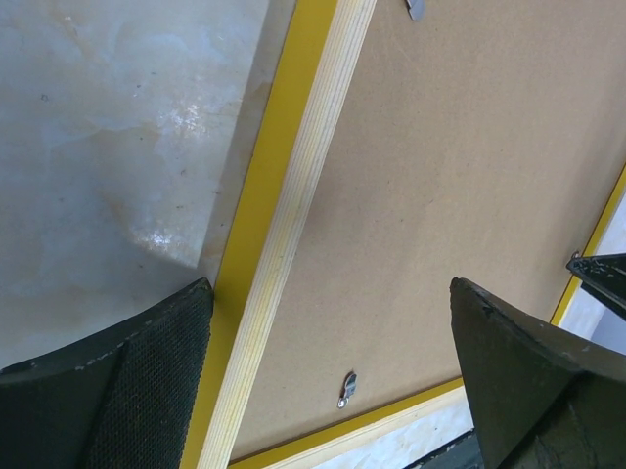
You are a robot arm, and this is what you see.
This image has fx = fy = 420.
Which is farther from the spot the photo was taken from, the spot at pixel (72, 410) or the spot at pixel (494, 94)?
The spot at pixel (494, 94)
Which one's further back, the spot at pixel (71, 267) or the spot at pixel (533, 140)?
The spot at pixel (533, 140)
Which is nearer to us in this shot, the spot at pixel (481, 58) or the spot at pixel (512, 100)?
The spot at pixel (481, 58)
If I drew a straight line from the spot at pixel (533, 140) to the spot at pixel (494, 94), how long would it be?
About 7.3 cm
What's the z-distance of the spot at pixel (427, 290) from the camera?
About 25.7 cm
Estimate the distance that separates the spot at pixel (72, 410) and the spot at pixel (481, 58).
About 21.3 cm
